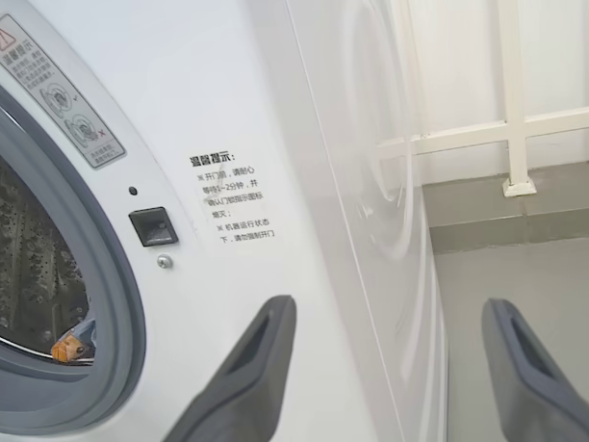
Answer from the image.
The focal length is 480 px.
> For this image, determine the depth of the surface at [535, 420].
The depth is 7 cm.
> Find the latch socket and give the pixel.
[153, 225]
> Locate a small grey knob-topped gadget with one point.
I can't tell, because I don't see any small grey knob-topped gadget.
